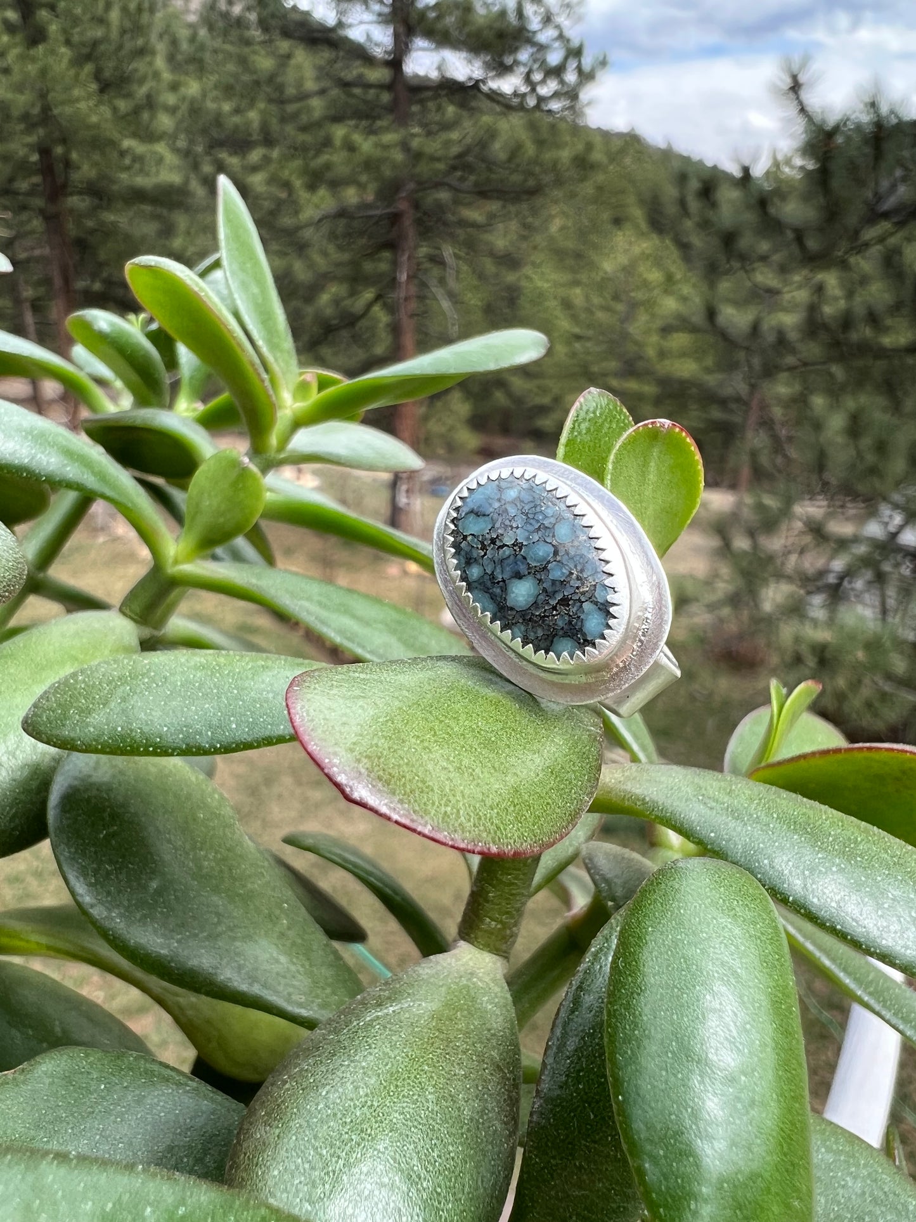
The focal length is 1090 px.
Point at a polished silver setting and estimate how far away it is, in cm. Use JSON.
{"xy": [627, 590], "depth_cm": 9.9}
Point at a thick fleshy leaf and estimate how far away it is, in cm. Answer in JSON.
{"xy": [463, 755], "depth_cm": 9.3}
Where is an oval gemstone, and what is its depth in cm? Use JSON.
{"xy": [532, 566], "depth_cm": 10.0}
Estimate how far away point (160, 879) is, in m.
0.116
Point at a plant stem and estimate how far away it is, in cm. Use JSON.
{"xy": [554, 961], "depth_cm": 14.3}
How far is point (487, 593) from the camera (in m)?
0.103
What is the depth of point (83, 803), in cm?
11.7
